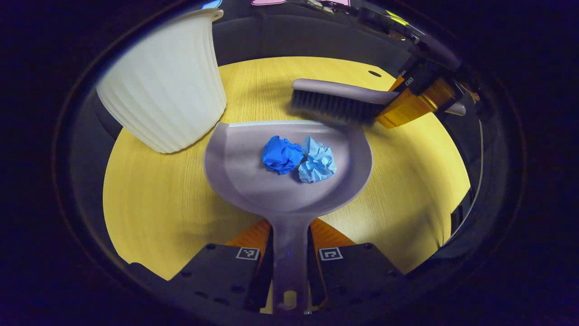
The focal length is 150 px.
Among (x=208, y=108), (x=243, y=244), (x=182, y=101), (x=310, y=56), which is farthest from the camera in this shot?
(x=310, y=56)

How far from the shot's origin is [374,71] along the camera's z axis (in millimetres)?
351

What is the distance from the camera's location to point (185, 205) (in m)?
0.160

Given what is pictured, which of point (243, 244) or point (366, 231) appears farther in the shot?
point (366, 231)

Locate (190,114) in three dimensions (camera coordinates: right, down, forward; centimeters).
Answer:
(-14.0, -8.3, 15.8)

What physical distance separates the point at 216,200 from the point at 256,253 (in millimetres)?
118

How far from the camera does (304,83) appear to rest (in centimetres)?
16.4

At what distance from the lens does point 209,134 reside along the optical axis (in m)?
0.216

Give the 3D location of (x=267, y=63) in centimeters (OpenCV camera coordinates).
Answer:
(-6.6, -35.7, 33.7)

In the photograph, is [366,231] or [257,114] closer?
[366,231]

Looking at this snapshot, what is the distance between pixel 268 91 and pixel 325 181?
23.5cm

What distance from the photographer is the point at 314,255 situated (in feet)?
0.242

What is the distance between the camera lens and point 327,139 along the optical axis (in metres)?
0.192

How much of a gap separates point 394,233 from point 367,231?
49 millimetres

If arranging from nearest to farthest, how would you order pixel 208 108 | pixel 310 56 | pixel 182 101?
pixel 182 101 < pixel 208 108 < pixel 310 56

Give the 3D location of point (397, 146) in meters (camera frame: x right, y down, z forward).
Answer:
(0.191, -0.038, 0.200)

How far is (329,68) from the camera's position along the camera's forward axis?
326 millimetres

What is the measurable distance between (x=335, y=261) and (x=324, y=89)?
196 millimetres

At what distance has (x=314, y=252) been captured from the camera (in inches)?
3.03

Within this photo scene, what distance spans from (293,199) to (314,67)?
0.406 metres

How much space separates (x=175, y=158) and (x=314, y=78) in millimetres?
360

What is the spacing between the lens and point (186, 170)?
18.5cm
